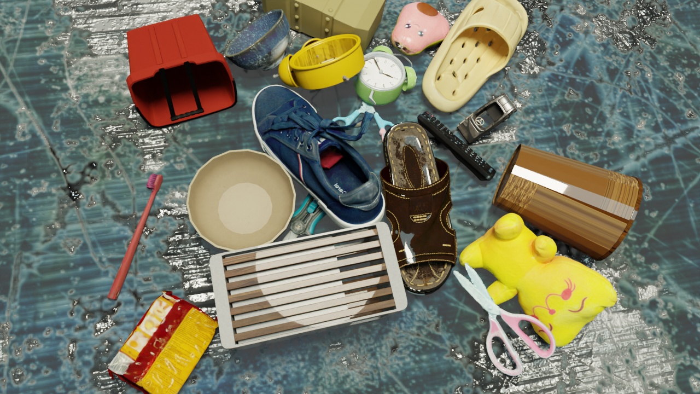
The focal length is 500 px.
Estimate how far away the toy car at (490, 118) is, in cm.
80.1
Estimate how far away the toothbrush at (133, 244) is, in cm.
72.3
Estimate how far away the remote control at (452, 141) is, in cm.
79.6
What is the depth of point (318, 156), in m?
0.656
